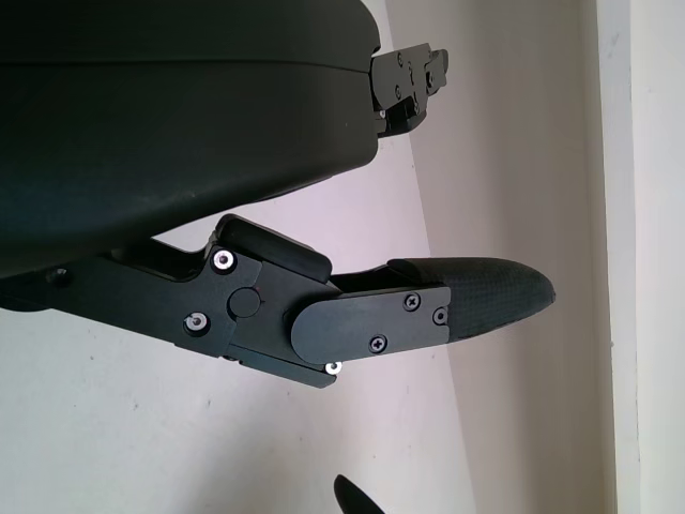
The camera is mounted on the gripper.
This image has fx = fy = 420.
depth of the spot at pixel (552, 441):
18.2 inches.
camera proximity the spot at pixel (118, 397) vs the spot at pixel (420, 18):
The spot at pixel (118, 397).
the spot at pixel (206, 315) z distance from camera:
3.1 inches.
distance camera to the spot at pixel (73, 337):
5.3 inches.
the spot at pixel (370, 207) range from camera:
12.4 inches.
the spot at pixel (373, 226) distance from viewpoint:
12.4 inches.
